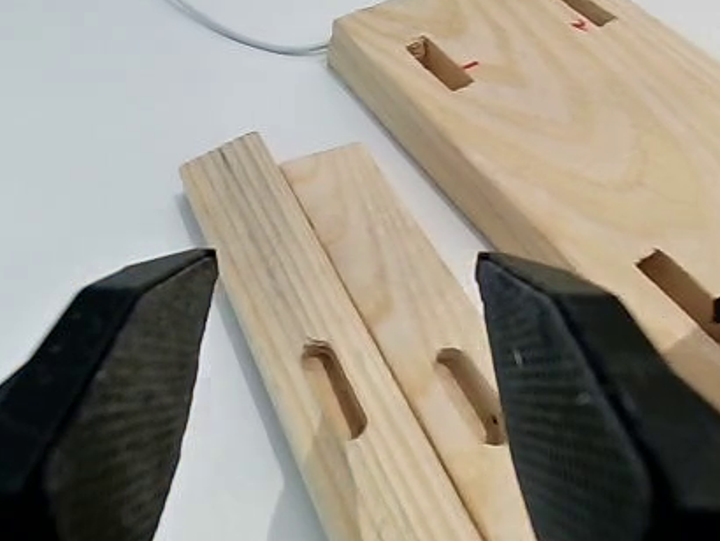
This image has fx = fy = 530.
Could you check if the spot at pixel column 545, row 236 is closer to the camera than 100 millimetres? Nope
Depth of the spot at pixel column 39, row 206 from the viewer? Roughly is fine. Around 210 millimetres.
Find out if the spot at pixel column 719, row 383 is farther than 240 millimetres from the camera Nope
